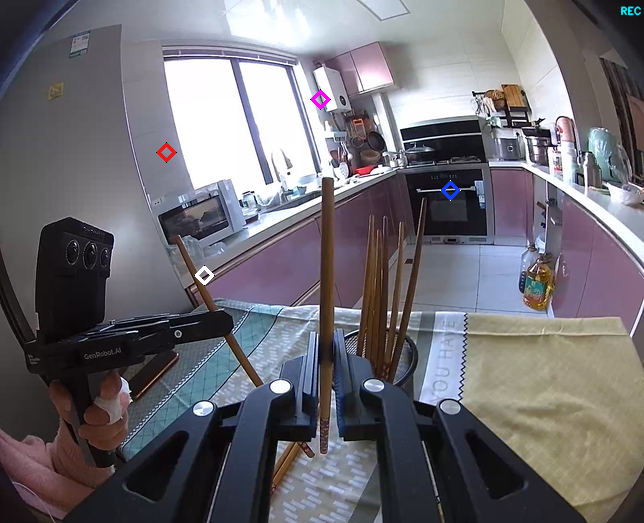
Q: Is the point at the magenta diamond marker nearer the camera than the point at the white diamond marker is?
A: No
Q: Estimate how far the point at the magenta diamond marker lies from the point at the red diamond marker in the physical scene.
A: roughly 1.70 m
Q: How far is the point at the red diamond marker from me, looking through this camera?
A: 1.04 m.
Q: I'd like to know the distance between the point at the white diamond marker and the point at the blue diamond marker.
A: It comes to 2.10 m.
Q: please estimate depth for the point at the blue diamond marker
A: It's about 1.93 m away.
